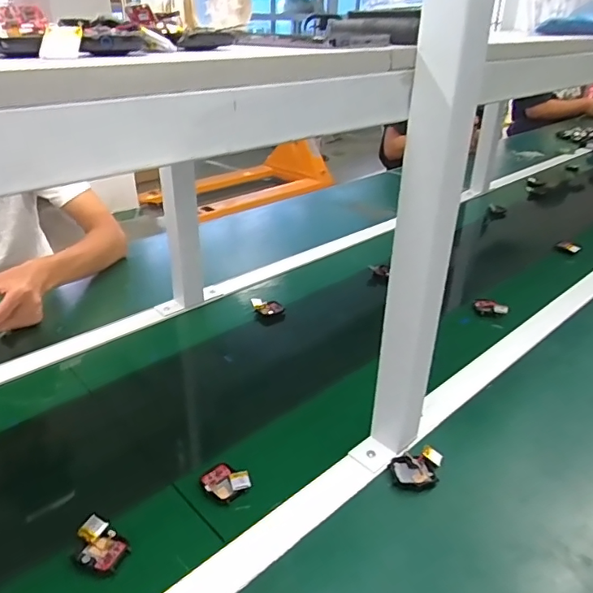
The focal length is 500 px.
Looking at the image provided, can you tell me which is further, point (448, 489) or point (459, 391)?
point (459, 391)

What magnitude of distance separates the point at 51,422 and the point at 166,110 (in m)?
0.929

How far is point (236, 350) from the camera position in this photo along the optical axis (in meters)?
0.831

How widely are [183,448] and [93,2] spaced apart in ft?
6.562

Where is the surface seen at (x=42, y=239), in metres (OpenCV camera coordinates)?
(-0.553, -0.125, 1.067)

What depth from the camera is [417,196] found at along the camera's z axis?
440mm

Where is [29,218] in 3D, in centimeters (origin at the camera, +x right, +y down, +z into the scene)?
(-52.8, -15.5, 96.7)

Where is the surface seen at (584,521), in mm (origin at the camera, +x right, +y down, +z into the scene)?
(279, 218, 503)

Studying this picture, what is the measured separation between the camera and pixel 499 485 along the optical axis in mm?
533

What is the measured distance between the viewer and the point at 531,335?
1424 mm

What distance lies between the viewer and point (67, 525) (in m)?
0.978

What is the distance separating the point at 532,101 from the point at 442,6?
6.378ft

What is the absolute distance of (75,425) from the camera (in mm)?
1042

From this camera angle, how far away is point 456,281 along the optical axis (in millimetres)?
1548

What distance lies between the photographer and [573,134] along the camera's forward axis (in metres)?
1.764

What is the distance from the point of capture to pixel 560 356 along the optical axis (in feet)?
2.383

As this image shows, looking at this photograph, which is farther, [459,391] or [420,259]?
[459,391]

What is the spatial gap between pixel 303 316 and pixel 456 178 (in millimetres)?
426

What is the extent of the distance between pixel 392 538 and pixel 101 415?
0.781 m

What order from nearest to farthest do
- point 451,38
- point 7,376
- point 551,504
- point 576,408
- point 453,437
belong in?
1. point 451,38
2. point 551,504
3. point 453,437
4. point 576,408
5. point 7,376

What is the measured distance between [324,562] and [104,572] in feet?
0.651

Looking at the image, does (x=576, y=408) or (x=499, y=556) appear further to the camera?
(x=576, y=408)

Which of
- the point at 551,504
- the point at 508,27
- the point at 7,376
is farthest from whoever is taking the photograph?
the point at 508,27
